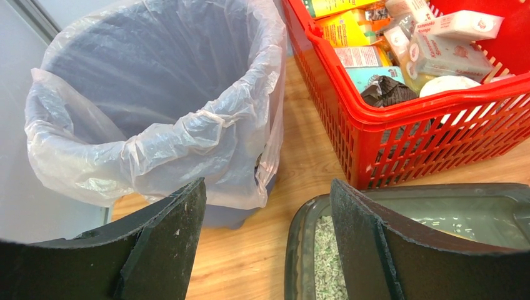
> If this photo were rotated 180 degrees, would the plastic bag at (155, 102) end up left of centre?
No
> Which direction, left or right, would you tug the red basket at (396, 144) to get it nearer the middle of the image?
Left
> If the plastic bag at (155, 102) were pushed directly away from the centre of the photo, which way would it move in the image, right or left?
Left
